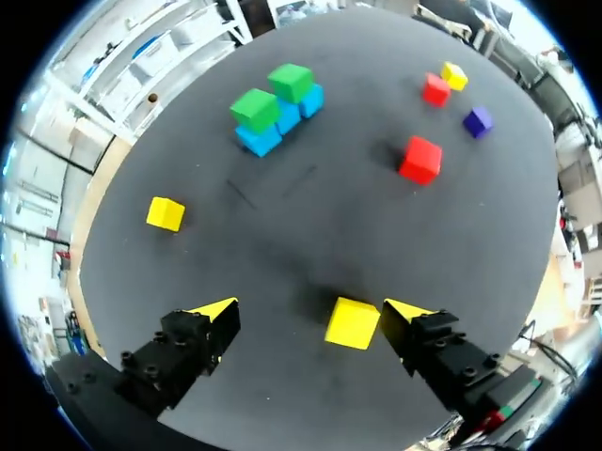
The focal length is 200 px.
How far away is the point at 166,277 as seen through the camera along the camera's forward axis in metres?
0.182

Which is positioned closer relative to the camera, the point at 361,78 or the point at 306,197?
the point at 306,197

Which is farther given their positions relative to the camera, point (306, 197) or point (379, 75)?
point (379, 75)

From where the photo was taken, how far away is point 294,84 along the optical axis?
14.2cm

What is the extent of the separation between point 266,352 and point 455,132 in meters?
0.320

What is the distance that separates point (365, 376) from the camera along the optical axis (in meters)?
0.138

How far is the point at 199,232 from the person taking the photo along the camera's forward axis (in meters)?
0.186

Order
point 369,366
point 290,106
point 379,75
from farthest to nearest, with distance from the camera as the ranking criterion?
1. point 379,75
2. point 290,106
3. point 369,366

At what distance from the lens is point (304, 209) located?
175mm

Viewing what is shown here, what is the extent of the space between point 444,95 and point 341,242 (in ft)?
0.726

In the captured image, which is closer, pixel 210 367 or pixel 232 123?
pixel 210 367

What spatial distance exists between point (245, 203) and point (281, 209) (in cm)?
3.8

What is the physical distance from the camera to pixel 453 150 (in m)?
0.167

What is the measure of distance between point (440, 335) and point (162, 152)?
363 mm

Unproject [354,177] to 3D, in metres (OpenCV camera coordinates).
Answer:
(0.041, -0.049, 0.175)

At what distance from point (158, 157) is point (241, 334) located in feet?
0.907

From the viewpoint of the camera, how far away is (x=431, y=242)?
154 millimetres

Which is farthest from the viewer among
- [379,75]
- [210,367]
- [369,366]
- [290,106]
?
[379,75]

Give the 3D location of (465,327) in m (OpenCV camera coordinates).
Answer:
(0.153, 0.096, 0.132)

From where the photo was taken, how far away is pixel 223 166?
0.649ft

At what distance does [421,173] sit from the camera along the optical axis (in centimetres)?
14.8

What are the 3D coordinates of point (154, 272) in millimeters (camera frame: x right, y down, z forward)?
(-192, 54, 186)

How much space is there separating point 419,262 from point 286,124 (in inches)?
7.30
